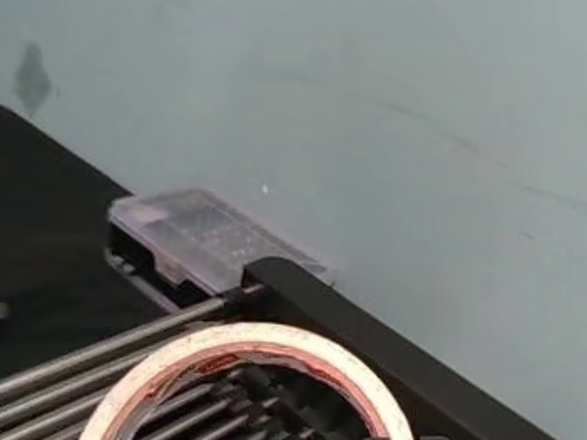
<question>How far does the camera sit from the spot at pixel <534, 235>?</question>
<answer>approx. 373 mm</answer>
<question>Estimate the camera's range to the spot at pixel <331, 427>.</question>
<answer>approx. 377 mm</answer>
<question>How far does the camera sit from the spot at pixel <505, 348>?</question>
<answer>approx. 401 mm</answer>
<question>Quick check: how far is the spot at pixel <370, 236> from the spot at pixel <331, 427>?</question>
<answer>approx. 143 mm</answer>
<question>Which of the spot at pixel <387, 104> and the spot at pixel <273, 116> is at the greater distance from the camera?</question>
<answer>the spot at pixel <273, 116></answer>
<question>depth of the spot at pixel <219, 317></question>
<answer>approx. 382 mm</answer>
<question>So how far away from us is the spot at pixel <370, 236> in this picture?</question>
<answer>approx. 465 mm</answer>
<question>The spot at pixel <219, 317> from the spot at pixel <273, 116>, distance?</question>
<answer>approx. 188 mm</answer>
